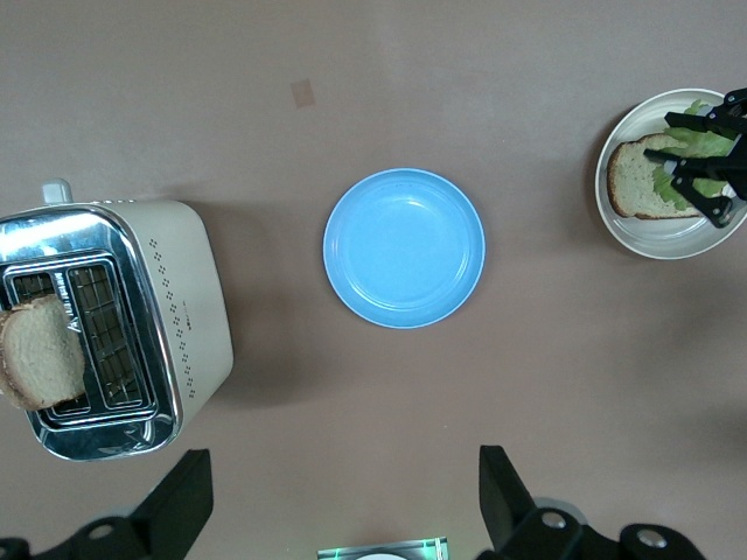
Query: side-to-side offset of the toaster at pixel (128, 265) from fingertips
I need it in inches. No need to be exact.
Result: Just about 8 inches to the left.
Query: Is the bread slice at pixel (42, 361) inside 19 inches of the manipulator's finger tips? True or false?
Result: True
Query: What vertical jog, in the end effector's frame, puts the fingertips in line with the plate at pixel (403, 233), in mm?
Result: The up/down move of the end effector in its own frame that lines it up with the plate at pixel (403, 233) is 90 millimeters up.
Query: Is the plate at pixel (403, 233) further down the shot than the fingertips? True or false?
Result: False.
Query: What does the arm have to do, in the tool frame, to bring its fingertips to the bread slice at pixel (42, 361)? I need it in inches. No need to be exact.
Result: It's 12 inches to the left, 1 inch down and 10 inches forward.
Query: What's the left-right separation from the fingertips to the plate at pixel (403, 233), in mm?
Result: Best guess: 42 millimeters to the right.
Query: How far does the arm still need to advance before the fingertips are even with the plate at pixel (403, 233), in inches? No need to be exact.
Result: About 16 inches, forward only.
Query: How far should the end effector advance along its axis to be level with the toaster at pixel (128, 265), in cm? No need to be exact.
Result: Estimated 25 centimeters.
